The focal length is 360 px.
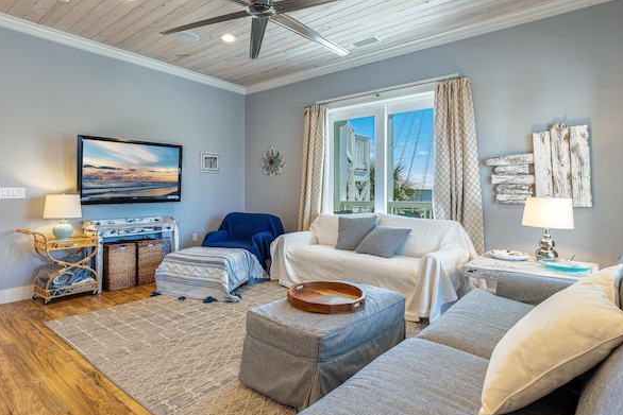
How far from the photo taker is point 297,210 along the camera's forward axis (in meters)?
5.23

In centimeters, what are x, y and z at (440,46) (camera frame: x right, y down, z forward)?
(138, -173, 386)

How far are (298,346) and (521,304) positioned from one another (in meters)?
1.38

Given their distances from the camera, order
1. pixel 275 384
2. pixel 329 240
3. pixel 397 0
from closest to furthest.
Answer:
pixel 275 384 → pixel 397 0 → pixel 329 240

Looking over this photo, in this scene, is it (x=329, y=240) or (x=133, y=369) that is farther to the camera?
(x=329, y=240)

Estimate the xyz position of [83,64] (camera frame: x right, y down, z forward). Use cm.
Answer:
(-259, -162, 398)

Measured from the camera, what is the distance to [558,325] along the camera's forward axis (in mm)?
1074

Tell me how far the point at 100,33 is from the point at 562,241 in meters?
5.00

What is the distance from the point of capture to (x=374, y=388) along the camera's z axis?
122 centimetres

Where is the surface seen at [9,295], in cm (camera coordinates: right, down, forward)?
(-307, 90, 354)

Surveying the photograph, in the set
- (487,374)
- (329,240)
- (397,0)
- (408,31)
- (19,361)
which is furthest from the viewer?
(329,240)

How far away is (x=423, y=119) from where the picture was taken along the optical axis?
163 inches

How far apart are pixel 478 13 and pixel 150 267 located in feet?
14.7

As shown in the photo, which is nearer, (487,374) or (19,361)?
(487,374)

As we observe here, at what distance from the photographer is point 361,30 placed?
3680 millimetres

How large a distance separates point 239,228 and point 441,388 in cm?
411

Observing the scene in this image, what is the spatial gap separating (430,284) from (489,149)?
1557 mm

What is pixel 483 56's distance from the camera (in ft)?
11.8

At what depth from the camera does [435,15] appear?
11.1ft

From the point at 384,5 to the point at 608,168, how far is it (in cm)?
234

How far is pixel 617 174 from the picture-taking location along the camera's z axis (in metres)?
2.98

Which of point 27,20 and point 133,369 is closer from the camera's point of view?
point 133,369

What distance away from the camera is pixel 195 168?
5.14 meters
